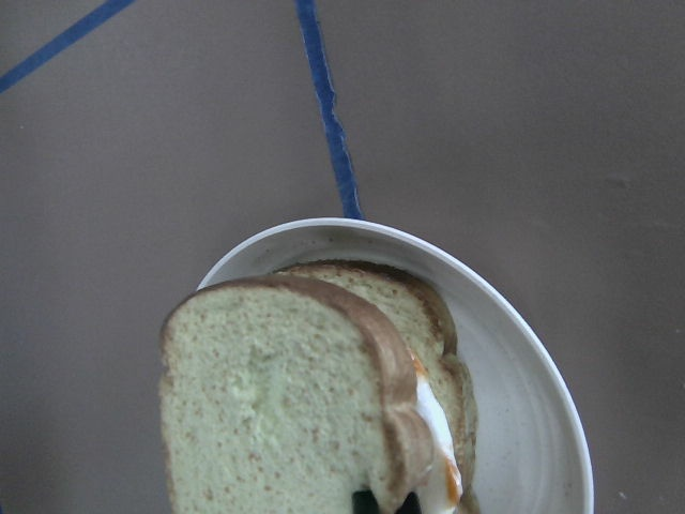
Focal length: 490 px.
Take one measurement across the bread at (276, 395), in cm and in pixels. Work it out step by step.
Real size: about 8.1 cm
Edge pixels: (161, 395), (415, 395)
Apparent size = 415 - 161 = 254 px
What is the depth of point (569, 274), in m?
0.192
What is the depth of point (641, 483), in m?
0.190
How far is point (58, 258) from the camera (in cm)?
34.0
